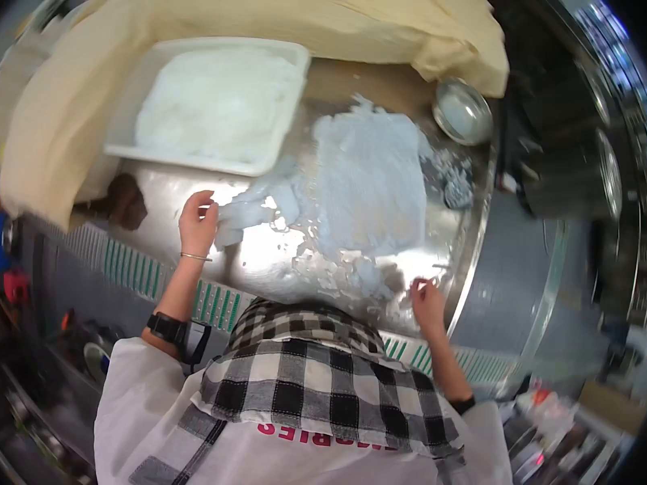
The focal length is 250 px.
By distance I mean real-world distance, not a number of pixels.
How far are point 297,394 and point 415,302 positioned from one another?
0.317 meters

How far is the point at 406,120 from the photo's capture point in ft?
1.660

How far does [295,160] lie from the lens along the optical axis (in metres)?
0.491

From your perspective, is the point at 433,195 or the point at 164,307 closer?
the point at 164,307

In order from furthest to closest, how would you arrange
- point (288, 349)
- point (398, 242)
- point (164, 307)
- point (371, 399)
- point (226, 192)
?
1. point (398, 242)
2. point (226, 192)
3. point (164, 307)
4. point (288, 349)
5. point (371, 399)

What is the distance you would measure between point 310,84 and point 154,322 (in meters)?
0.584

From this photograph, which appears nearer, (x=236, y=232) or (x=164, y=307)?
(x=164, y=307)

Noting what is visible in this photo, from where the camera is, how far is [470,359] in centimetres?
136.1

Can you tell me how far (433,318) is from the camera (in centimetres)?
38.3

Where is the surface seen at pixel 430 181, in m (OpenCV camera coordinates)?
(0.247, -0.139, 0.523)

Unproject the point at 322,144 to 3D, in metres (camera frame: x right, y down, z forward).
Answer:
(0.000, -0.203, 0.491)

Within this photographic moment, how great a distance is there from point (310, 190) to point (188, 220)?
0.823 feet

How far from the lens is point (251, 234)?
0.492m

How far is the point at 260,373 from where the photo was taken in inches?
7.30

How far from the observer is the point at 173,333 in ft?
0.961

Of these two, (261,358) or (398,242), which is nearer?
(261,358)

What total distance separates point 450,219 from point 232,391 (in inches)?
21.66

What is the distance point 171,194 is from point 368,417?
0.530m

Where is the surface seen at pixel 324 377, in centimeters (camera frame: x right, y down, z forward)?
(0.3, 12.0, 19.7)

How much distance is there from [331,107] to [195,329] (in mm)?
528

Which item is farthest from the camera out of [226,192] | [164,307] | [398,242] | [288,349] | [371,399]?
[398,242]

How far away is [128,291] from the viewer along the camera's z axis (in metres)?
1.082

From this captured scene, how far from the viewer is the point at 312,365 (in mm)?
207
